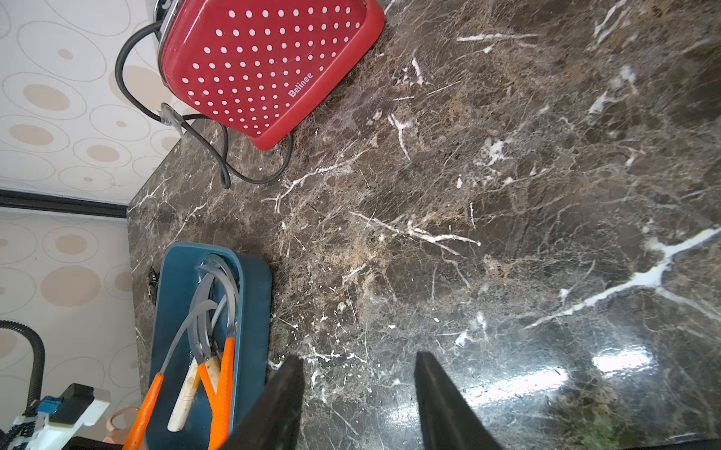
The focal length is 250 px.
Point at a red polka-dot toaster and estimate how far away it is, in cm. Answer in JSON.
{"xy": [254, 60], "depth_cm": 30.6}
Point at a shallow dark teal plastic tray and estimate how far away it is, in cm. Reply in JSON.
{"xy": [186, 255], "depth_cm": 48.4}
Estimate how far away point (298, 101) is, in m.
0.380
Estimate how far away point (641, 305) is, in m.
0.208
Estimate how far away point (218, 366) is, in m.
0.416
